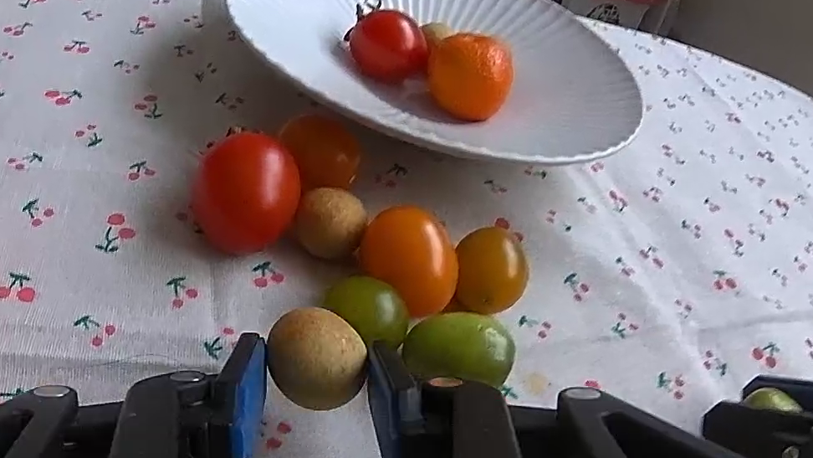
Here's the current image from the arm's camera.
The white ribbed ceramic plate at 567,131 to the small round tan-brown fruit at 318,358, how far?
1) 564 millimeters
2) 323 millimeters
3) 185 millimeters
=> 3
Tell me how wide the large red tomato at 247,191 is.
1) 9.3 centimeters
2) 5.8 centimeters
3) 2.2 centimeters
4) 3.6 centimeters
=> 4
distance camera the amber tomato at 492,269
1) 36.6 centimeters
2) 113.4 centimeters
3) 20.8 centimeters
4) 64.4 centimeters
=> 3
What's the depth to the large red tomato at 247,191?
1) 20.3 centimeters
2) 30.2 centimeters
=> 1
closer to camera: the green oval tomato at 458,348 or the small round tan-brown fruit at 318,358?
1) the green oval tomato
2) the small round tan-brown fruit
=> 2
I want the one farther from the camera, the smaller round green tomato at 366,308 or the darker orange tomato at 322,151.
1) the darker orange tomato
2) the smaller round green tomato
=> 1
